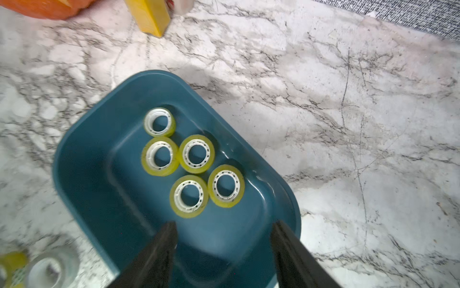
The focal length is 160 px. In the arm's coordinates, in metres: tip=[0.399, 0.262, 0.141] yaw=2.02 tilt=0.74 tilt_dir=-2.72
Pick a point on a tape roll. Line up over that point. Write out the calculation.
Tape roll: pixel (224, 201)
Where the gripper would land: (223, 209)
Error right in the picture ≈ 0.000 m
Error up in the picture ≈ 0.010 m
Picture right, in the arm's axes = (cos(yaw), sin(yaw)) = (cos(2.02), sin(2.02)) = (-0.434, 0.901)
Picture up, in the arm's axes = (-sin(yaw), cos(yaw)) = (-0.901, -0.434)
Move = error right · picture right + error up · picture up = 0.000 · (-0.434, 0.901) + 0.010 · (-0.901, -0.434) = (-0.009, -0.004) m
Target = tip + move = (0.399, 0.262) + (-0.009, -0.004) = (0.390, 0.258) m
Length of the move = √((-0.009)² + (-0.004)²) = 0.010 m
Already lined up (within 0.02 m)? 0.010 < 0.02, so yes
